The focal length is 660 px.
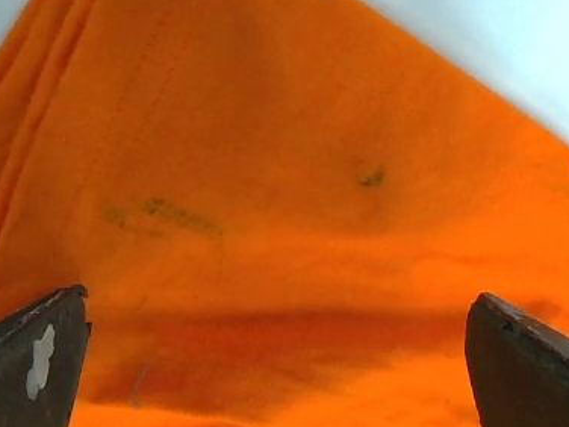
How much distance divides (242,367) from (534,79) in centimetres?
11.2

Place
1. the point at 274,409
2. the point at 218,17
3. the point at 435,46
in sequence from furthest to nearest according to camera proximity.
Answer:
the point at 274,409
the point at 435,46
the point at 218,17

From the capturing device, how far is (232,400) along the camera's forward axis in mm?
184

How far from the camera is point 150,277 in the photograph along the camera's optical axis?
16.2cm

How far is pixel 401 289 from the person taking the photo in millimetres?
193

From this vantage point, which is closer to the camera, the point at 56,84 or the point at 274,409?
the point at 56,84

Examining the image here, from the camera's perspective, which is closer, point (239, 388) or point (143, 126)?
point (143, 126)

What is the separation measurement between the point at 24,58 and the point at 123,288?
0.193 feet

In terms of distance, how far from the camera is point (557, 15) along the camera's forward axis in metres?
0.173

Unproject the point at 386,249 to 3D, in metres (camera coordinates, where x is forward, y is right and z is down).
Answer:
(0.182, 0.028, 0.010)

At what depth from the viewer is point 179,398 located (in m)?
0.178

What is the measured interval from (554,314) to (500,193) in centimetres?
6.0

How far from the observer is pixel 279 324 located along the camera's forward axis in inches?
7.21

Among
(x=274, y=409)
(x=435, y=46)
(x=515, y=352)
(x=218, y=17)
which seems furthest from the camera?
(x=274, y=409)

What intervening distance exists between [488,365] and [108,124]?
96 millimetres

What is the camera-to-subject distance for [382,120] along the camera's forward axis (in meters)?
0.166

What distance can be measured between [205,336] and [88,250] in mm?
41

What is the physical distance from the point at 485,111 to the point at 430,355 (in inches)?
3.07

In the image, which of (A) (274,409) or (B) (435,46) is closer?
(B) (435,46)

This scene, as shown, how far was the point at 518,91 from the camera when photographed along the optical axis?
178 mm

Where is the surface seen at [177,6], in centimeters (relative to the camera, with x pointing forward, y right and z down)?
(14.0, -2.3, -4.4)

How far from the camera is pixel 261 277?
6.80 inches

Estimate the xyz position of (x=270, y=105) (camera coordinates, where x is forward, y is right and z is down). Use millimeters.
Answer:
(154, -4, -25)
